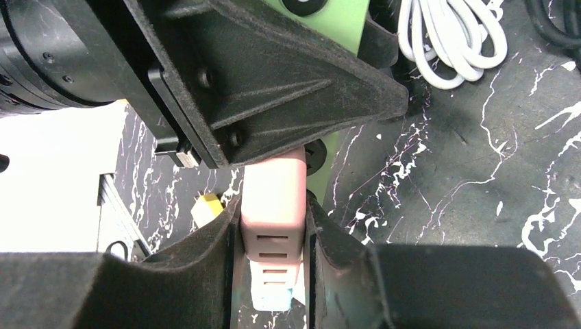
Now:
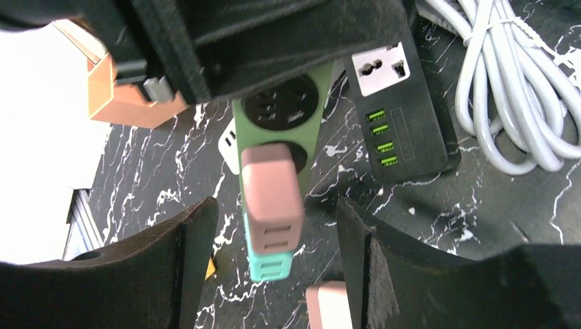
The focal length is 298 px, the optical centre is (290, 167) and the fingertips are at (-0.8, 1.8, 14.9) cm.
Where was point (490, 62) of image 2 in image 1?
[423, 3]
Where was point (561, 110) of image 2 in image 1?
[480, 34]
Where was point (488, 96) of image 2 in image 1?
[423, 31]
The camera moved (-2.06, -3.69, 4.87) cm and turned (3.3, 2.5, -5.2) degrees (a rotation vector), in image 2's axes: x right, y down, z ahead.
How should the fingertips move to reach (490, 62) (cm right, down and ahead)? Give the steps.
In image 1: (423, 3)
Lens distortion: small
Without the rotation = (423, 3) rotated by (-3.3, -2.5, 5.2) degrees = (417, 39)
Parallax in x = 417 − 490 = -73 px
Pixels from centre = 417 − 290 = 127 px
Depth = (focal length × move right − pixels from centre × move ahead) / parallax = (298 × (-2.06) − 127 × 4.87) / (-73) = (-613.88 − 618.49) / (-73) = -1232.37 / (-73) = 16.9 cm
Right of the camera = (x − centre x) × depth / focal length = (490 − 290) × 16.9 / 298 = 11.3 cm
Down from the camera = (y − centre y) × depth / focal length = (62 − 167) × 16.9 / 298 = -6.0 cm
Offset = (right, down, depth) − fingertips = (11.3, -6.0, 16.9) − (-0.8, 1.8, 14.9) = (12.1, -7.8, 2.0) cm
Between the fingers? no
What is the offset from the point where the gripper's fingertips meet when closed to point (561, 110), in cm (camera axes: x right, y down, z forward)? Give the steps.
In image 1: (480, 34)
Lens distortion: small
Without the rotation = (480, 34) rotated by (-3.3, -2.5, 5.2) degrees = (468, 73)
Parallax in x = 468 − 561 = -93 px
Pixels from centre = 468 − 290 = 178 px
Depth = (focal length × move right − pixels from centre × move ahead) / parallax = (298 × (-2.06) − 178 × 4.87) / (-93) = (-613.88 − 866.86) / (-93) = -1480.74 / (-93) = 15.9 cm
Right of the camera ≈ 14.6 cm
Down from the camera ≈ -3.1 cm
Offset = (right, down, depth) − fingertips = (14.6, -3.1, 15.9) − (-0.8, 1.8, 14.9) = (15.4, -4.9, 1.0) cm
Between the fingers? no
